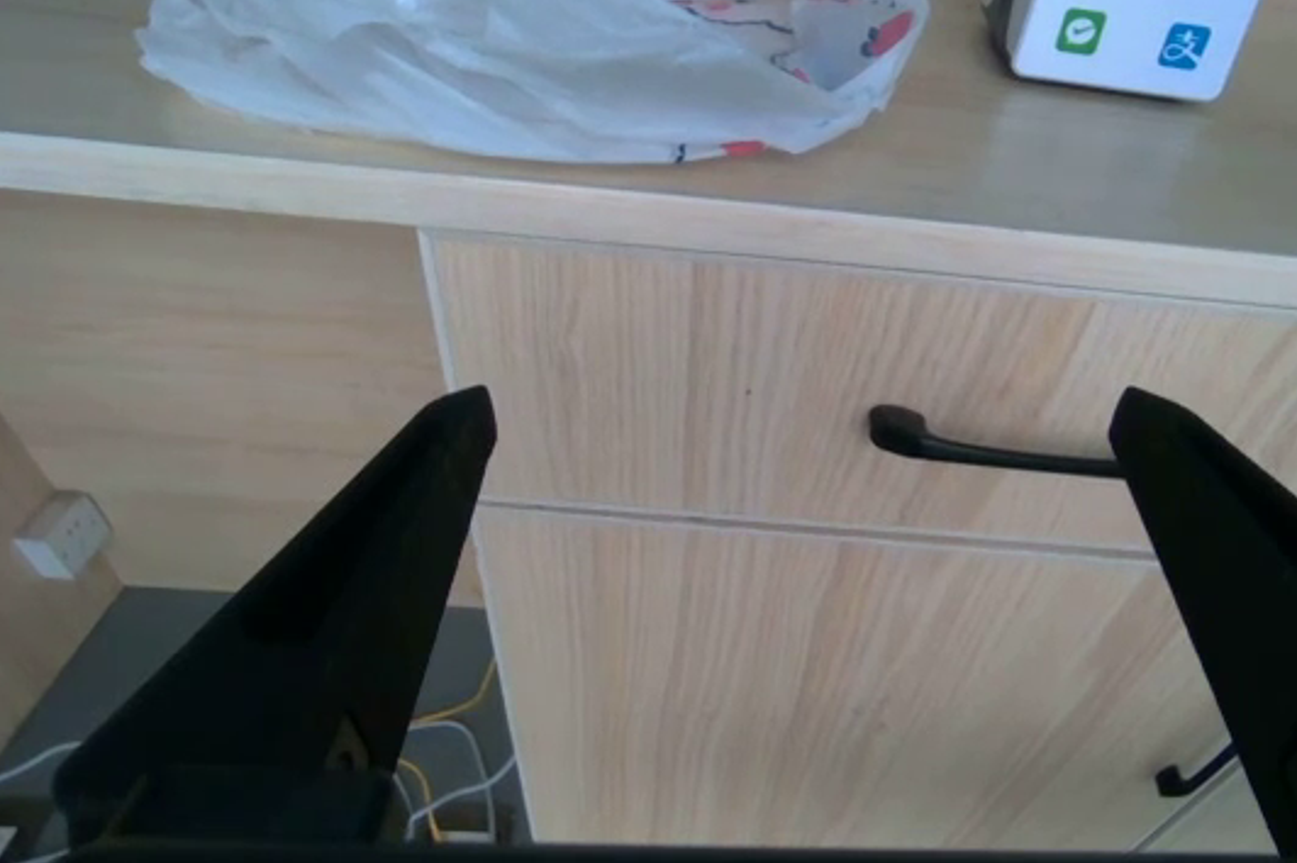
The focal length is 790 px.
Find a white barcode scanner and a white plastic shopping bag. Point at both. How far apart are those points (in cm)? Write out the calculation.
White barcode scanner: at (1129, 35), depth ≈ 33.3 cm
White plastic shopping bag: at (532, 74), depth ≈ 22.3 cm
Difference across the image ≈ 23.9 cm
Depth difference = 33.3 - 22.3 = 11.0 cm
Straight-line distance = √(difference across the image² + depth difference²) = √(23.9² + 11.0²) = 26.3 cm
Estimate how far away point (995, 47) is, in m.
0.348
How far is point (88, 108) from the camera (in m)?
0.262
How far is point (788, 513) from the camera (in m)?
0.374
